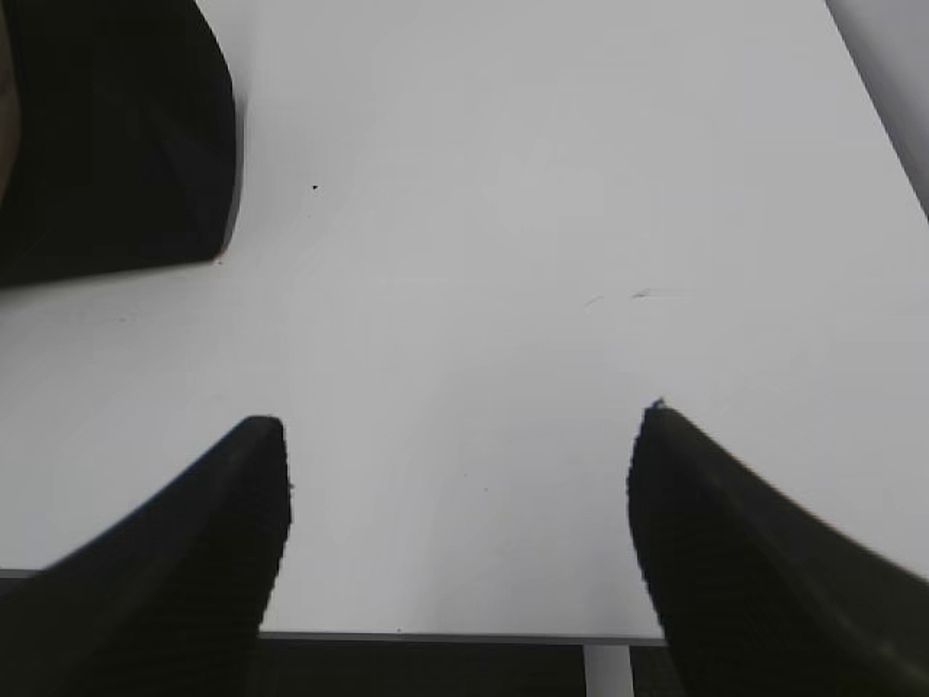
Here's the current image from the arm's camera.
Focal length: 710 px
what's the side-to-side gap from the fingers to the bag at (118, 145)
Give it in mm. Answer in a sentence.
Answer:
The TCP must translate sideways to align with the bag at (118, 145), by 167mm left.
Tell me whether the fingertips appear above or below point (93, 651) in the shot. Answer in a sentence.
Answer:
The fingertips appear above point (93, 651) in the shot.
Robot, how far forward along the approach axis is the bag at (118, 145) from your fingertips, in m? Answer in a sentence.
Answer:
Depth-wise, along the approach, the bag at (118, 145) lies in front of the fingers by 0.271m.
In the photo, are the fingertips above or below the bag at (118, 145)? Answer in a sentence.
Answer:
The fingertips appear below the bag at (118, 145) in the photo.
